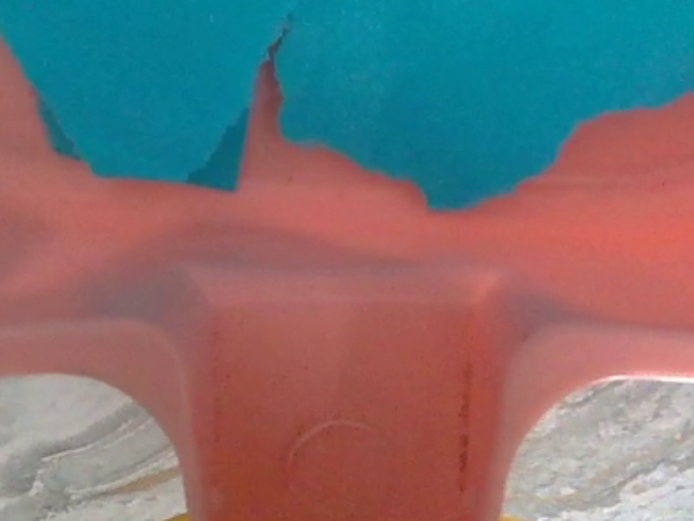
Operator: Checking: how far is the spot at [150, 101] from my camera right now? Tell me briefly.
Robot: Roughly 74 mm from the viewpoint.
Operator: 300 mm: is the spot at [580, 463] farther than that from the camera?
Robot: nope
Operator: How far back from the lens is the spot at [641, 221]? Tell me briefly.
Robot: Its depth is about 74 mm.
